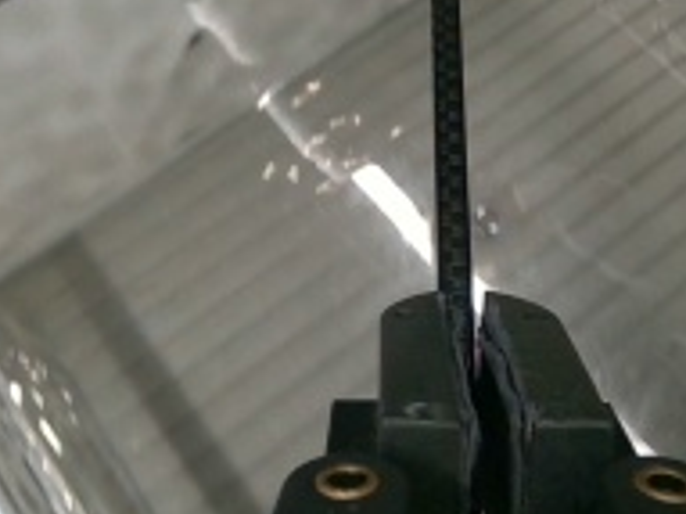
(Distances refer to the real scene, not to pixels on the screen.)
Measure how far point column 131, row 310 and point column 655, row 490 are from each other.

~17 cm.

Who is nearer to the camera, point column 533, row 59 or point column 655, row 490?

Point column 655, row 490.

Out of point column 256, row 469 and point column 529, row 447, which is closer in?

Point column 529, row 447.

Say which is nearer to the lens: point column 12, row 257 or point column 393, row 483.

Point column 393, row 483.

